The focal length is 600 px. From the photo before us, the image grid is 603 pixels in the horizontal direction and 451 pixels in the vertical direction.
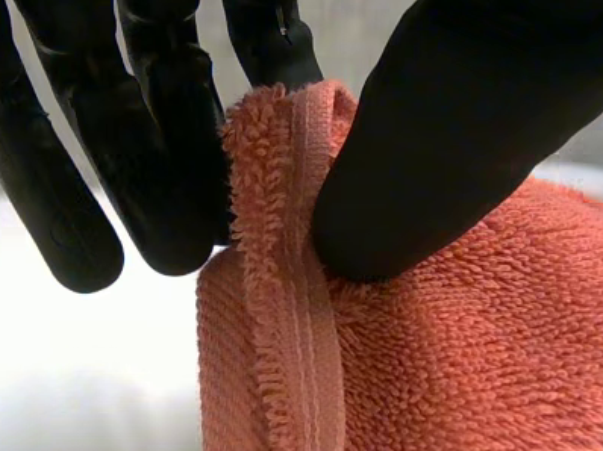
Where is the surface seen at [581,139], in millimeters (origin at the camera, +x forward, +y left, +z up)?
(938, -413, 125)

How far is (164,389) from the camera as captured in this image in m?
0.28

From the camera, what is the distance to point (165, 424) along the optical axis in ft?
0.83

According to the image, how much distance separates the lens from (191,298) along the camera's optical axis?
376mm

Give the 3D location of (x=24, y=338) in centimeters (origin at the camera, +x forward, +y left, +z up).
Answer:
(31.1, 15.2, -6.2)

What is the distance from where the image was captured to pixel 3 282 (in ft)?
1.25

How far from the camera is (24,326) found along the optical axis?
324 mm

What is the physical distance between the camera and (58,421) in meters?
0.25

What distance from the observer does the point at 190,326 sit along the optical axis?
0.34 meters

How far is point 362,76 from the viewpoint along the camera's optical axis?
2.427ft

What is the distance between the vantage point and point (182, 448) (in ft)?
0.79

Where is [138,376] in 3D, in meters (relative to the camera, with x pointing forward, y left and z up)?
(0.288, 0.082, -0.076)
